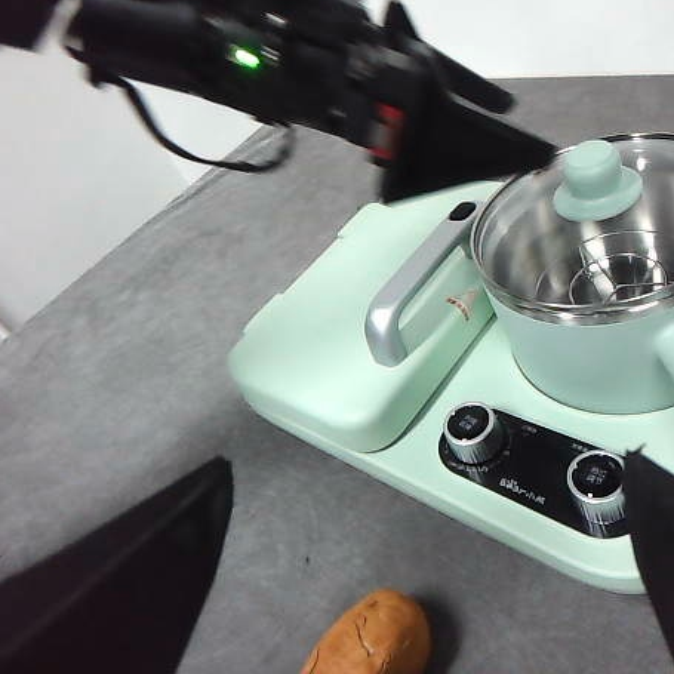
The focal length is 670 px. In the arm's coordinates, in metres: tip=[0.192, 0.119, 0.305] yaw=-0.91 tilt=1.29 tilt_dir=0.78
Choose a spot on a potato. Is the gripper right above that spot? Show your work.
Potato: at (372, 637)
Where the gripper would land: below the picture
Error right in the picture: about -0.120 m
Error up in the picture: about 0.096 m
Picture right, in the arm's axes = (cos(yaw), sin(yaw)) = (cos(-0.91), sin(-0.91)) = (0.614, -0.790)
Picture up, in the arm's axes = (-sin(yaw), cos(yaw)) = (0.790, 0.614)
Move = error right * picture right + error up * picture up = -0.120 * (0.614, -0.790) + 0.096 * (0.790, 0.614) = (0.002, 0.154) m
New position = tip + move = (0.192, 0.119) + (0.002, 0.154) = (0.194, 0.273) m
Distance to move = sqrt(0.002^2 + 0.154^2) = 0.154 m
Lined up (within 0.02 m)? 0.154 >= 0.02, so no
